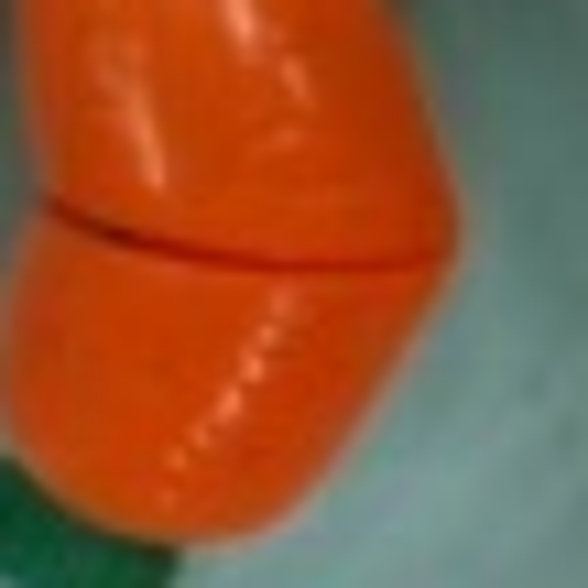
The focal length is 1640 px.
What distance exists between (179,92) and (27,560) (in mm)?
47

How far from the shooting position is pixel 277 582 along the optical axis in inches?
6.72

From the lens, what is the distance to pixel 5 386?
0.14 m

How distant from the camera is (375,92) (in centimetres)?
12.9

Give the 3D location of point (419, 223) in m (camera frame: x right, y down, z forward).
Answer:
(0.010, -0.006, 0.131)

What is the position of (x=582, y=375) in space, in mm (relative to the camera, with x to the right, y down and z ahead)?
(28, 8, 161)

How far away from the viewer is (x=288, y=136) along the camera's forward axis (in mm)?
127

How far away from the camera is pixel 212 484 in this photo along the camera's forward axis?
0.444 ft

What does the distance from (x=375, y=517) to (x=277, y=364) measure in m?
0.04

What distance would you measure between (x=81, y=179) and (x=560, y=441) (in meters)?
0.06

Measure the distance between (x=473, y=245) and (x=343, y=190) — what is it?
3.6 centimetres

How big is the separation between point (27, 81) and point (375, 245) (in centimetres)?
3.1

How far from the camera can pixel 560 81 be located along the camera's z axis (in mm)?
154

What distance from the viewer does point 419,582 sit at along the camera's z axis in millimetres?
167

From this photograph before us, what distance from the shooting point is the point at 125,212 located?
0.426ft

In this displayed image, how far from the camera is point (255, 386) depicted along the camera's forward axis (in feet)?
0.43

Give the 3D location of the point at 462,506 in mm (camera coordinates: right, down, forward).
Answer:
(17, 22, 167)
